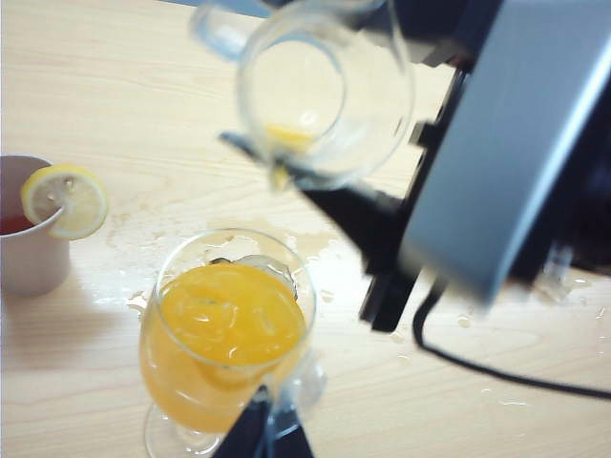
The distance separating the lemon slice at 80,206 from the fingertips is 261 mm.
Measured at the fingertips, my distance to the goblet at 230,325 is 109 mm.
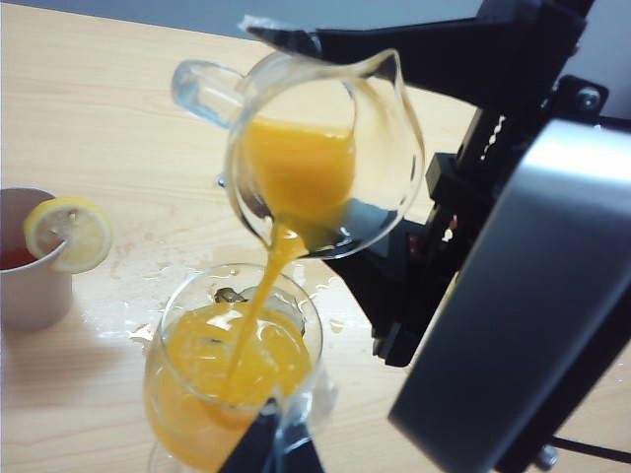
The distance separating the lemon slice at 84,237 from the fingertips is 264 mm.
